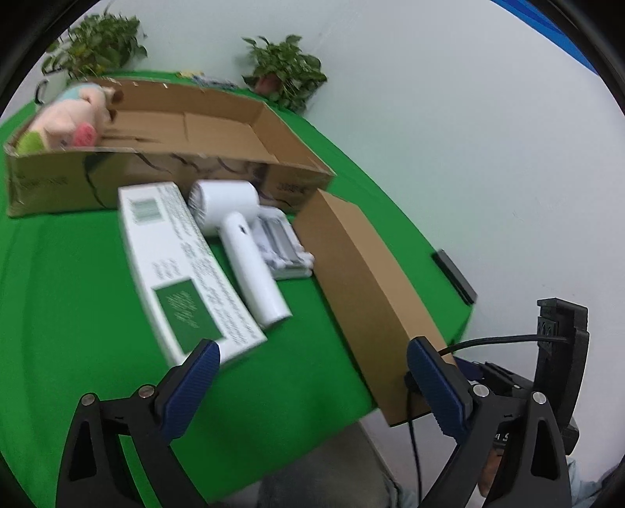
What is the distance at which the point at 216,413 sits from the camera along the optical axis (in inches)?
5.73

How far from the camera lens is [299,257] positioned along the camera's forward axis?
246 mm

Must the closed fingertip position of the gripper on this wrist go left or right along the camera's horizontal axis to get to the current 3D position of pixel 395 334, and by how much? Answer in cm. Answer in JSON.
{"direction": "right", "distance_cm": 7.1}

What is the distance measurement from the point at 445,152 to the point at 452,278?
37.3 cm

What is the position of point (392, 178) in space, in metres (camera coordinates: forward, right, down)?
(0.717, 0.258, -0.303)

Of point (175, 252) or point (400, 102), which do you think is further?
point (400, 102)

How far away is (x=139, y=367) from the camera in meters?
0.14

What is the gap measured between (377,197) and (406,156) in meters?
0.18

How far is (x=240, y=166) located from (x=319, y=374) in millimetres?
226

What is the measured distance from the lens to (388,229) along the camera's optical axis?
552mm

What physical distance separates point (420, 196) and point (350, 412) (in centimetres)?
65.0

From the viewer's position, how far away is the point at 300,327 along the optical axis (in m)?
0.23

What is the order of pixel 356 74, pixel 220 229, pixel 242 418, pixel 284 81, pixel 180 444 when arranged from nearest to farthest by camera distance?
pixel 180 444 < pixel 242 418 < pixel 220 229 < pixel 356 74 < pixel 284 81

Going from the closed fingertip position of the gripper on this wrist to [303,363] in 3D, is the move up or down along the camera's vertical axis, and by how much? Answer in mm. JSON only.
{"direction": "down", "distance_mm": 49}

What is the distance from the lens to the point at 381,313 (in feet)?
0.68

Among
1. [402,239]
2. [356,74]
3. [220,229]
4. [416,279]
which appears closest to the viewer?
[220,229]

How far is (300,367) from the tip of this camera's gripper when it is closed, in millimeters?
92

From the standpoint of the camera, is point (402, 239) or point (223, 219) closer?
point (223, 219)

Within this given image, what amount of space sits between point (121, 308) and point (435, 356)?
0.22 m

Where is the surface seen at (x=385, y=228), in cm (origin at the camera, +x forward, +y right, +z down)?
(55.0, 17.2, -10.3)

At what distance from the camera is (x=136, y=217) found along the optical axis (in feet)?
0.54

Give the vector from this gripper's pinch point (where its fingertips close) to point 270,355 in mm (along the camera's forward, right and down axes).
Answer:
(67, -37, 38)

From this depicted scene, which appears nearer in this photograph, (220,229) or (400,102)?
(220,229)

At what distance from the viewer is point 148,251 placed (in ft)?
0.51

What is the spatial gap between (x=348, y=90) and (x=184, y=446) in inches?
44.03

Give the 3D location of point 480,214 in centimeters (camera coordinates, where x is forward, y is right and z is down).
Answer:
(52.9, 45.6, -15.6)

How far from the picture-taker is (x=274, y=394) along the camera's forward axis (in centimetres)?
17.8
